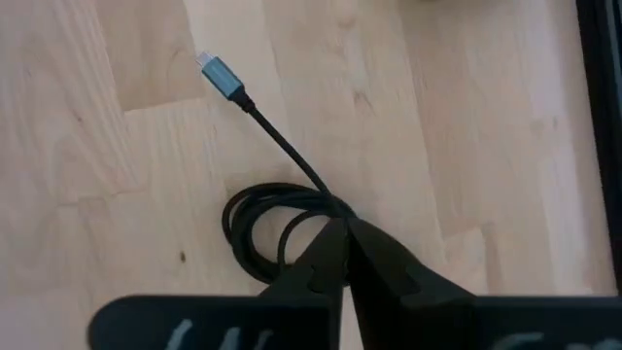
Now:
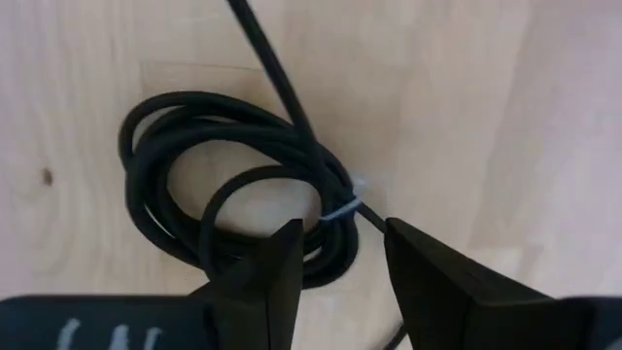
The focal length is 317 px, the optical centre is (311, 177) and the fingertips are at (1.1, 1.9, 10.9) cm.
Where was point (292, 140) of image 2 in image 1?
[313, 193]
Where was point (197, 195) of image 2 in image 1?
[268, 246]
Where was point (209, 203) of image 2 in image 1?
[277, 246]
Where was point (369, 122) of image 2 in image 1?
[353, 175]
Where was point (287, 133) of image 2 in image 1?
[310, 193]
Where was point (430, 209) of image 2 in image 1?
[406, 214]
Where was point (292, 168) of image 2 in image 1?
[315, 210]
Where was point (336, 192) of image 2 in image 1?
[345, 216]
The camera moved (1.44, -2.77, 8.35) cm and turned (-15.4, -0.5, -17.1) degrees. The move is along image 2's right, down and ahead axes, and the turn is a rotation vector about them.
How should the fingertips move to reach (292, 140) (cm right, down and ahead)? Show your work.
In image 1: (313, 193)
Lens distortion: small
Without the rotation = (313, 193) rotated by (15.4, 0.5, 17.1) degrees = (324, 108)
Parallax in x = 324 - 292 = 32 px
Pixels from centre = 324 - 311 = 13 px
Depth = (focal length · move right - pixels from centre · move ahead) / parallax = (317 · 1.44 - 13 · 8.35) / 32 = (456.48 - 108.55) / 32 = 347.93 / 32 = 10.9 cm
Right of the camera = (x - centre x) · depth / focal length = (292 - 311) · 10.9 / 317 = -0.7 cm
Down from the camera = (y - centre y) · depth / focal length = (140 - 177) · 10.9 / 317 = -1.3 cm
From the fingertips = (right, down, depth) - fingertips = (-0.7, -1.3, 10.9) - (1.1, 1.9, 10.9) = (-1.8, -3.2, 0.0) cm
Between the fingers? no
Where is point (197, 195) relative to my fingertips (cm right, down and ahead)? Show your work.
In image 1: (268, 246)
Lens distortion: small
Without the rotation = (268, 246) rotated by (15.4, 0.5, 17.1) degrees = (266, 146)
Parallax in x = 266 - 197 = 69 px
Pixels from centre = 266 - 311 = -45 px
Depth = (focal length · move right - pixels from centre · move ahead) / parallax = (317 · 1.44 - (-45) · 8.35) / 69 = (456.48 - (-375.75)) / 69 = 832.23 / 69 = 12.1 cm
Right of the camera = (x - centre x) · depth / focal length = (197 - 311) · 12.1 / 317 = -4.4 cm
Down from the camera = (y - centre y) · depth / focal length = (195 - 177) · 12.1 / 317 = 0.7 cm
From the fingertips = (right, down, depth) - fingertips = (-4.4, 0.7, 12.1) - (1.1, 1.9, 10.9) = (-5.5, -1.2, 1.2) cm
Between the fingers? no
